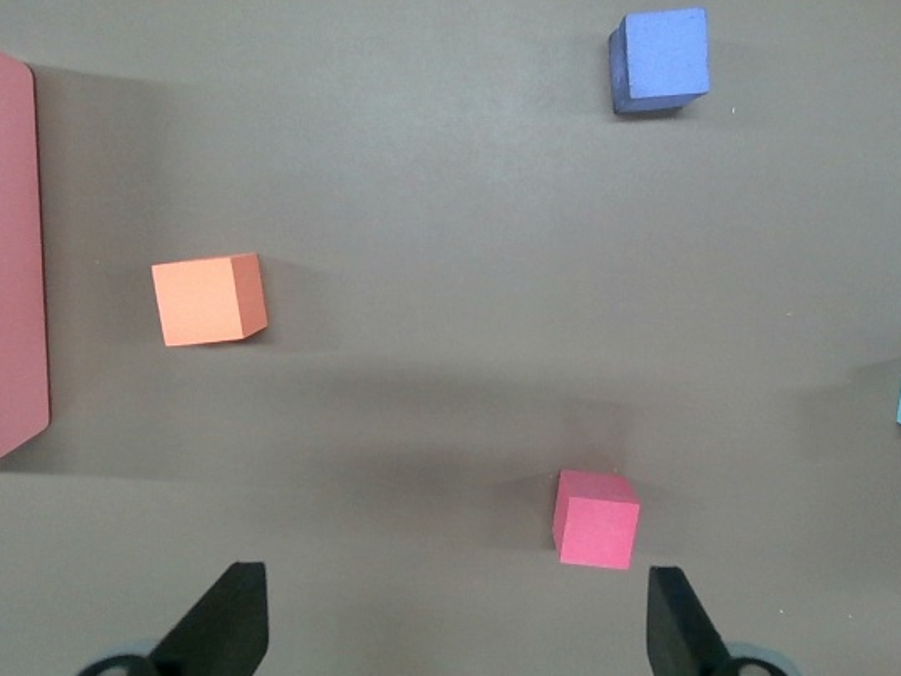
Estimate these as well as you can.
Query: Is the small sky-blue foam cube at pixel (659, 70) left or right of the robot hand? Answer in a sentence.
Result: Measured against the claw, the small sky-blue foam cube at pixel (659, 70) lies right.
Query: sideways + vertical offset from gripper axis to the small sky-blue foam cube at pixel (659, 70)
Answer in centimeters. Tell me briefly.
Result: Shift 12.4 cm right and 22.6 cm up.
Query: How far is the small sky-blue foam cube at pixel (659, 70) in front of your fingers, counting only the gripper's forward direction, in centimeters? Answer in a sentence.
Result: Only counting the approach direction, the small sky-blue foam cube at pixel (659, 70) is forward of the fingertip plane by 32.1 cm.
